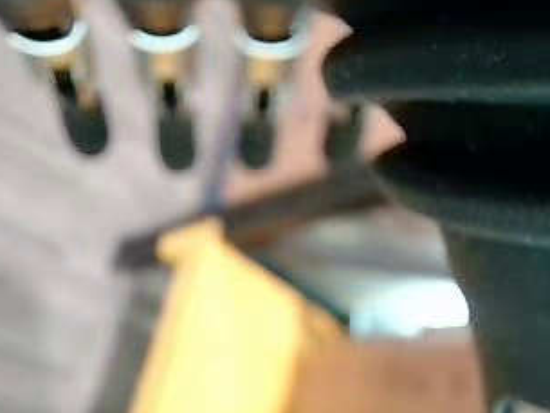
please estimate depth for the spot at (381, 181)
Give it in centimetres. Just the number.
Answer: 7.6
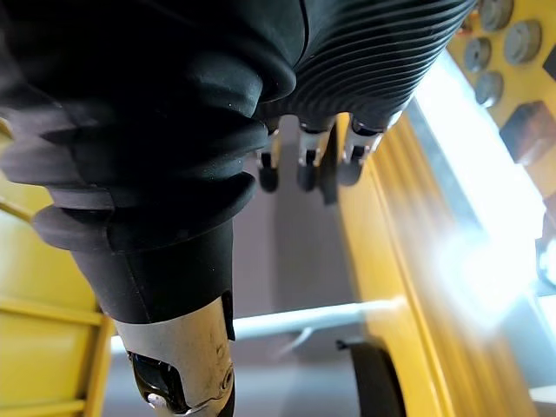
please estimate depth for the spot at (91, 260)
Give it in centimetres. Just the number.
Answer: 6.7
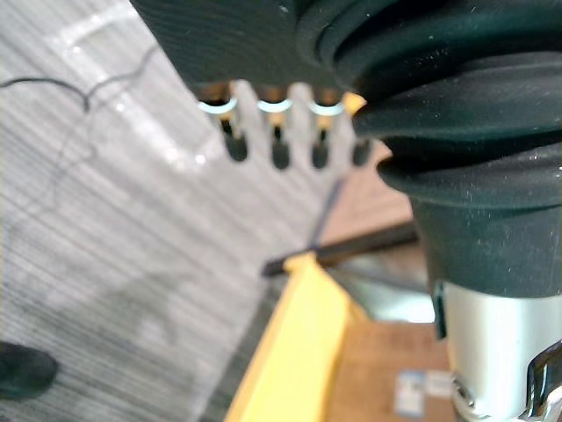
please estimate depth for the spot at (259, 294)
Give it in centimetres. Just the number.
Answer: 70.2
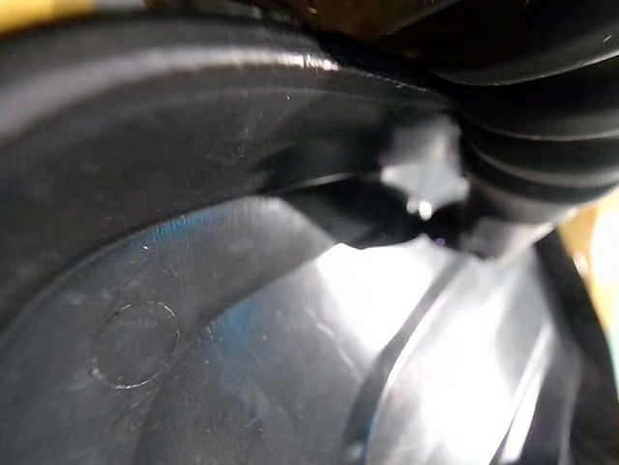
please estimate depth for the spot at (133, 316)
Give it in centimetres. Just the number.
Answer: 6.9
